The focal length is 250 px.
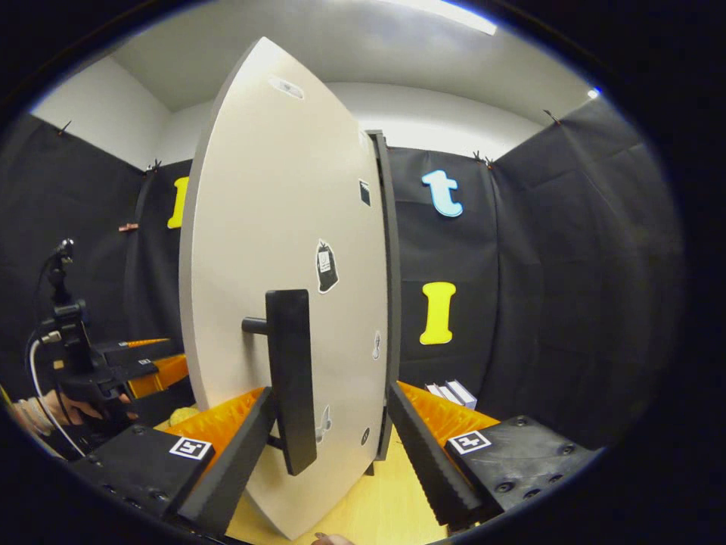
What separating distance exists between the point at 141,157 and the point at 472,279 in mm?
2027

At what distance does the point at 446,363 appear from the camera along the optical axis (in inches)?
37.05

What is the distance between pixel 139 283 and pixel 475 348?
156.5cm

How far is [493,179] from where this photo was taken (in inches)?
41.45

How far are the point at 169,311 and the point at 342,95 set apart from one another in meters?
1.848

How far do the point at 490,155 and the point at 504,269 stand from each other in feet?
2.638

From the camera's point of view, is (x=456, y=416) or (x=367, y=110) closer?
(x=456, y=416)

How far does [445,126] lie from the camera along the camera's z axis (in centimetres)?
130.0

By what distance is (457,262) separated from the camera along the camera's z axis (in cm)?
98.9

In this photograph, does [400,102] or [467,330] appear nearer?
[467,330]

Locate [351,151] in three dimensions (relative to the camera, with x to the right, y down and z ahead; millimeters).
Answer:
(-10, -203, 317)

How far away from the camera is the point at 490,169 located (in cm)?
106.8

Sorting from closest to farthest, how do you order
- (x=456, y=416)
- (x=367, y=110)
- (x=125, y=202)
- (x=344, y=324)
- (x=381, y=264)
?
(x=456, y=416) → (x=344, y=324) → (x=381, y=264) → (x=125, y=202) → (x=367, y=110)

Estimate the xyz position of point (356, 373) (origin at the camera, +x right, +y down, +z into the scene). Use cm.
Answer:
(-0.4, 14.1, 27.6)

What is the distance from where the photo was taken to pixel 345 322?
256mm

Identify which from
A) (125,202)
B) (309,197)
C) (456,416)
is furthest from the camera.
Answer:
(125,202)

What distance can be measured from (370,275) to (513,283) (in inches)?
34.29

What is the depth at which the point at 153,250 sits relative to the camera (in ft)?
2.606

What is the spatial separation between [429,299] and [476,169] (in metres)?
0.806

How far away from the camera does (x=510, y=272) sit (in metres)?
0.937

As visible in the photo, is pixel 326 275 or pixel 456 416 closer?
pixel 456 416

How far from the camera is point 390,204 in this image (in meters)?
0.415

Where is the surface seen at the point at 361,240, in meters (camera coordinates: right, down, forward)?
(-0.001, -0.048, 0.314)
